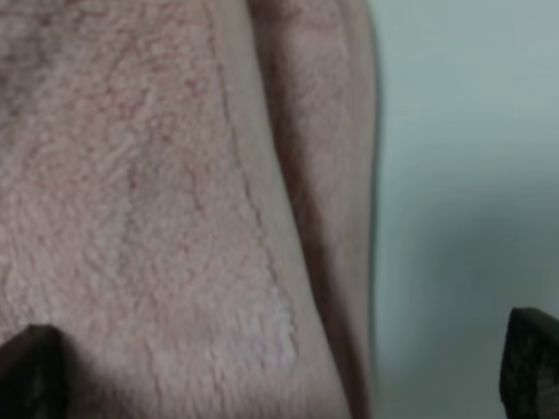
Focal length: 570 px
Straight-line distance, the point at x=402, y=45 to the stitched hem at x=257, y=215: two inches.
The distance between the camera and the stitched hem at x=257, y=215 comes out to four inches.
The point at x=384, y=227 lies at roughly six inches from the camera.
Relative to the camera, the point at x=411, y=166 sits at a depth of five inches.
